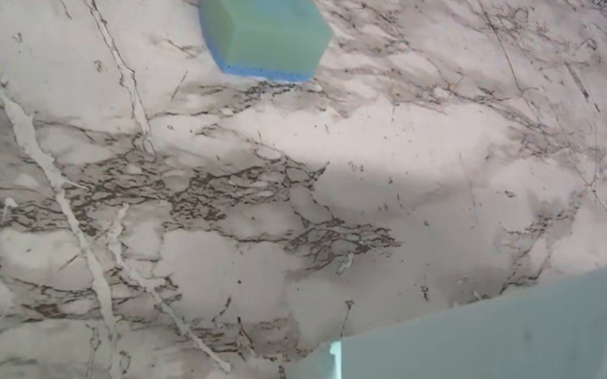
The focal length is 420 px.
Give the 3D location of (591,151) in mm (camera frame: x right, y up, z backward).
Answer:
(246, 28, -369)

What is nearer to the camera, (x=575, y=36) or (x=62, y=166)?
(x=62, y=166)

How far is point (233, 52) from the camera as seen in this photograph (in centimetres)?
22.7

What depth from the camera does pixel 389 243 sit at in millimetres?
225

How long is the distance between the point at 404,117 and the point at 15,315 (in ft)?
0.782

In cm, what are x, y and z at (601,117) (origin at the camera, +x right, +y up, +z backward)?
(27.7, 5.9, -40.5)

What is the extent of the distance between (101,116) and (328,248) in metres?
0.122

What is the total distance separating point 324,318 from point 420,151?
0.440ft

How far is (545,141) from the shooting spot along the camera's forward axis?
344 mm

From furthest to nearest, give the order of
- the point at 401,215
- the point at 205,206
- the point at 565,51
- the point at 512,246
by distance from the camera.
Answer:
the point at 565,51
the point at 512,246
the point at 401,215
the point at 205,206

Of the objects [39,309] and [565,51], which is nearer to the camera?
[39,309]

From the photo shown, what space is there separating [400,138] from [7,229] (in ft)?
0.705

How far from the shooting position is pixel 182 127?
20.9cm

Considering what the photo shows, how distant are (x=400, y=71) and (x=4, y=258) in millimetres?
260

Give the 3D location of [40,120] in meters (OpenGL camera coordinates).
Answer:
(-0.113, 0.026, -0.181)

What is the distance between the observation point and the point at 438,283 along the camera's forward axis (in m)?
0.226

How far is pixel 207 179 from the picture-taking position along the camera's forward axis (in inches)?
7.87

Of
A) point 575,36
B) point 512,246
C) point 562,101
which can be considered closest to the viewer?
point 512,246

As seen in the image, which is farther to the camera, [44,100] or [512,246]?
[512,246]

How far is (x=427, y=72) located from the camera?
0.323 meters

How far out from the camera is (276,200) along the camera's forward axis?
0.210 m

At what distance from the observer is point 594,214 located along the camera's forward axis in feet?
1.058

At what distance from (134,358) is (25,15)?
0.534 feet
